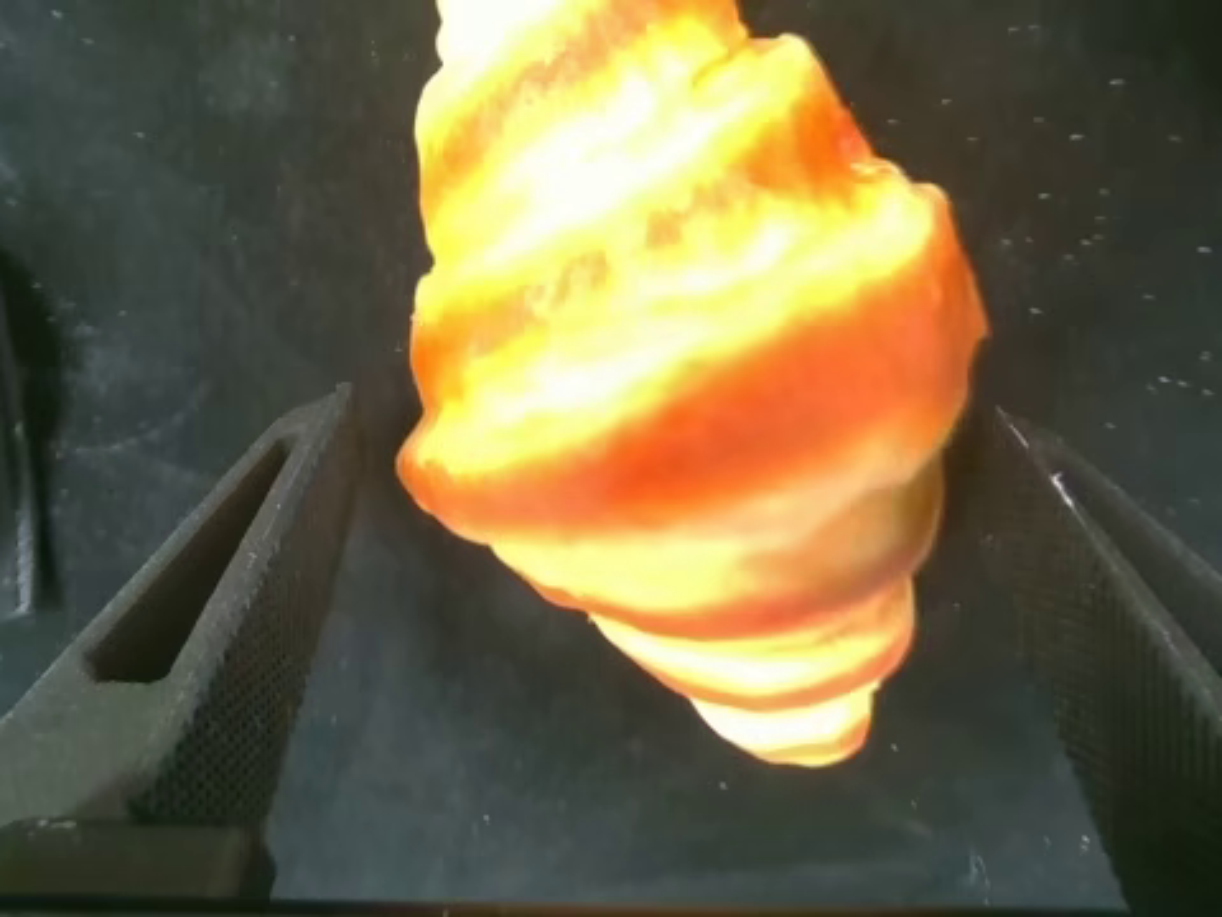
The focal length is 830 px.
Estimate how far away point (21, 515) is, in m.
0.148
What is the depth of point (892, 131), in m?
0.125
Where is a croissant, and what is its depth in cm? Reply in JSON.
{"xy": [698, 317], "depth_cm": 9.2}
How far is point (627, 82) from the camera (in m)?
0.091
